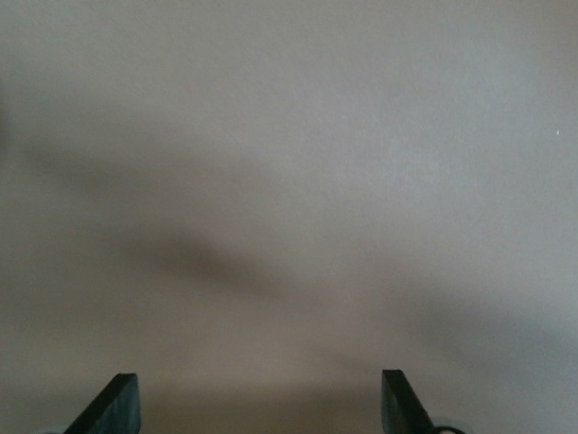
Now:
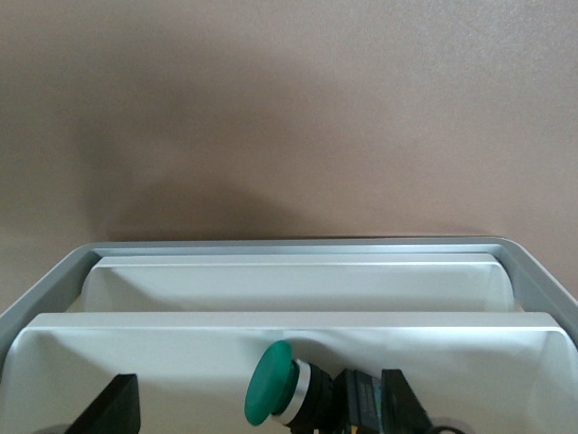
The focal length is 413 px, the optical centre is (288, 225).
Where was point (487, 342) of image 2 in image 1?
out of view
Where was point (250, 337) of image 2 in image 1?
out of view
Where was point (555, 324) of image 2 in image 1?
out of view
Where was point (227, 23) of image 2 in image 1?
[236, 389]
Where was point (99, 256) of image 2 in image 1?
out of view
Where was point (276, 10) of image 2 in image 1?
[270, 382]
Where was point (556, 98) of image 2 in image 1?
hidden
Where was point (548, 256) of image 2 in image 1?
out of view
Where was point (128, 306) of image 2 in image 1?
out of view
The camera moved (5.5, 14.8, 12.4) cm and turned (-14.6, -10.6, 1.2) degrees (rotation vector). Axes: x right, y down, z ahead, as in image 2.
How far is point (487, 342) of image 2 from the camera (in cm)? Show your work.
Match in image 1: out of view, so can't triangulate
Depth ≈ 18.2 cm
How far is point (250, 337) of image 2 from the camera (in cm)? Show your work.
Match in image 1: out of view, so can't triangulate
Depth ≈ 19.1 cm
